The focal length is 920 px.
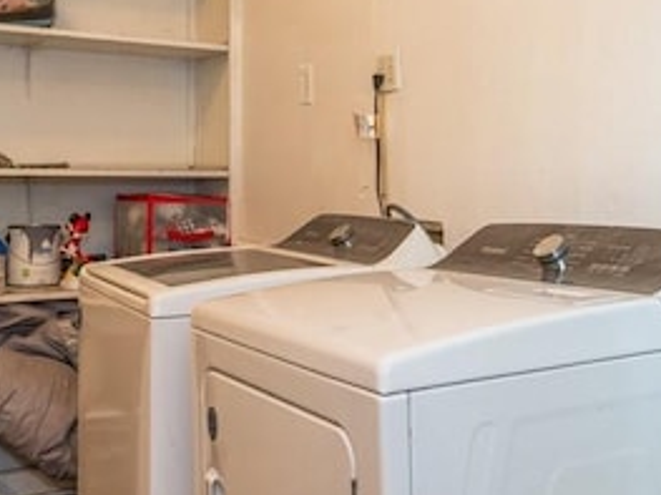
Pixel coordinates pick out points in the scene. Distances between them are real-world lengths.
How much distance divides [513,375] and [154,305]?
796 millimetres

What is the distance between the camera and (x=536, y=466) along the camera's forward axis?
1.19 m

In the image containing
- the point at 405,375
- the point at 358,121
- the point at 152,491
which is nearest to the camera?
the point at 405,375

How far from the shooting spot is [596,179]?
1754 mm

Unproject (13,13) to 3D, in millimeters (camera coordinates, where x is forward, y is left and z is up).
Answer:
(2986, 980, 738)

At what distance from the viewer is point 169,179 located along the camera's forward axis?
11.5ft

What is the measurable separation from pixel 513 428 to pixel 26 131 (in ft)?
8.56

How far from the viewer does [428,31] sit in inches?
88.1

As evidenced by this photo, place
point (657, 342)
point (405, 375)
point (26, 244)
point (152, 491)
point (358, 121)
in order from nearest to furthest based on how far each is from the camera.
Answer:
1. point (405, 375)
2. point (657, 342)
3. point (152, 491)
4. point (358, 121)
5. point (26, 244)

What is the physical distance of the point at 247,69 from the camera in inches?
128

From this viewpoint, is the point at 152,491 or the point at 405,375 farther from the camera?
the point at 152,491

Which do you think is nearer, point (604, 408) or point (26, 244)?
point (604, 408)

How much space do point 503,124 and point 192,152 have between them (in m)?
1.84

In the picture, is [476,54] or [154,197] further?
[154,197]

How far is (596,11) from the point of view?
1.73 metres

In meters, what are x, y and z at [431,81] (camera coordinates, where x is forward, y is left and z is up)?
(2.24, -0.25, 0.41)

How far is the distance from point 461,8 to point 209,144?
1.54 meters

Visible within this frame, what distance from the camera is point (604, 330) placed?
1.24m

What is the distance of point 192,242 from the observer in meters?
3.26

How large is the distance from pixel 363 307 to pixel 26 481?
2273 mm

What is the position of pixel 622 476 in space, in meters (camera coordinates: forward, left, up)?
(1.26, -0.41, -0.32)

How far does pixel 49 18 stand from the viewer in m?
3.08

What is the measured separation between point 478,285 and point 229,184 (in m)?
1.92
